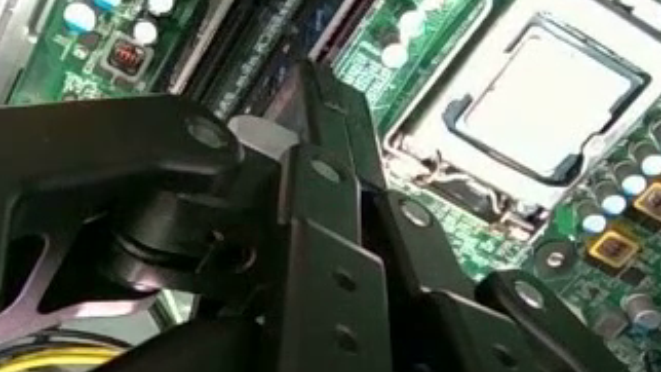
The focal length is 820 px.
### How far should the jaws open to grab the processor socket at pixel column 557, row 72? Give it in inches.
2.6 inches

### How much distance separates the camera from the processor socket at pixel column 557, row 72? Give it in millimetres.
198 millimetres

